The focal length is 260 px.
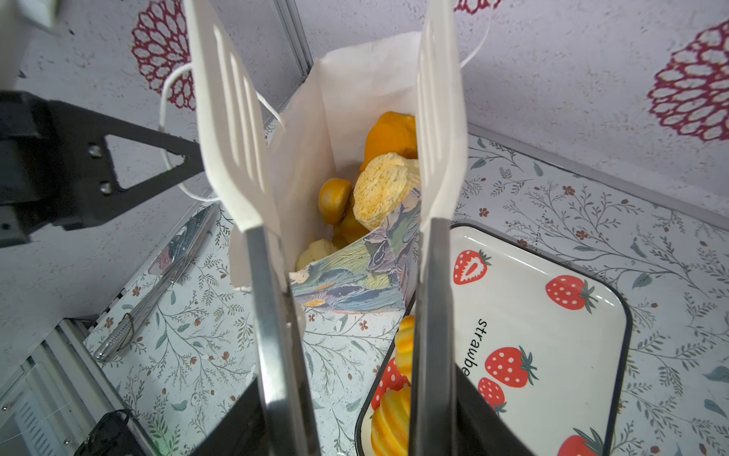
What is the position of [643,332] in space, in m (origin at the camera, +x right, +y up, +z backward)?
(0.382, -0.140, -0.345)

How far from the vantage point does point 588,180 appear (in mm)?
438

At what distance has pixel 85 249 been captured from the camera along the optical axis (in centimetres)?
46.8

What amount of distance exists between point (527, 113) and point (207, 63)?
0.542m

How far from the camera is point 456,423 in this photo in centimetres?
6.3

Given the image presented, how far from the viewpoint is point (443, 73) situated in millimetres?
82

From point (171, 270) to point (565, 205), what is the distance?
27.77 inches

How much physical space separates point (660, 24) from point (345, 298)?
1.546ft

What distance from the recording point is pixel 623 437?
0.308 m

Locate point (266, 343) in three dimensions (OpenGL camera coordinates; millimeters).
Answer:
(-25, -29, -66)

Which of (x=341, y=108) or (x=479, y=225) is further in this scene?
(x=479, y=225)

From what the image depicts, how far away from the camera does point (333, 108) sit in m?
0.288

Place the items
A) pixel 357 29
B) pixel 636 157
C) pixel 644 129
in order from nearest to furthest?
pixel 644 129, pixel 636 157, pixel 357 29

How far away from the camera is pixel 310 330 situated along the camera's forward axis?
41.1 cm

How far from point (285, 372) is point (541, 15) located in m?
0.494

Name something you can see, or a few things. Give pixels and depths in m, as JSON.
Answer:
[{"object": "fake bread", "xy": [384, 185], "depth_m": 0.257}]

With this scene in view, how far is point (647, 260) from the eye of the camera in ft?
1.237

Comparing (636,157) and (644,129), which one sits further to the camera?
(636,157)
